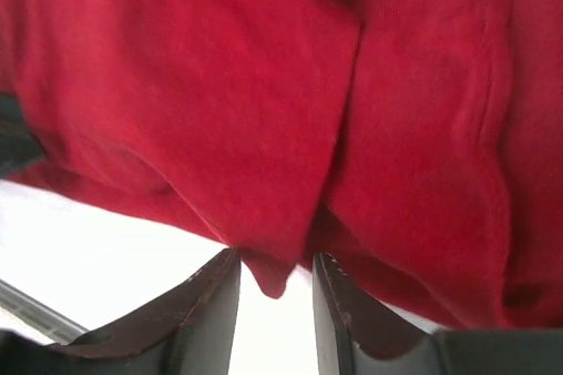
Query: Which side would I find the cloth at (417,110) on relative to my fingers, left or right?
Result: Right.
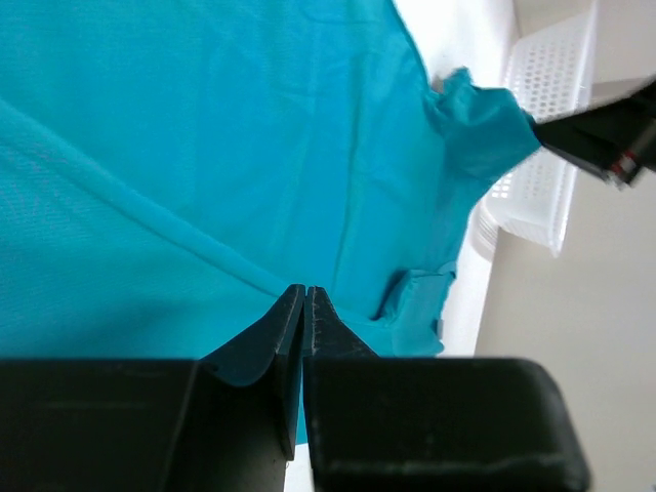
Query: Which side would I find the teal cloth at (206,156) on relative to my fingers, left or right?
Result: Left.
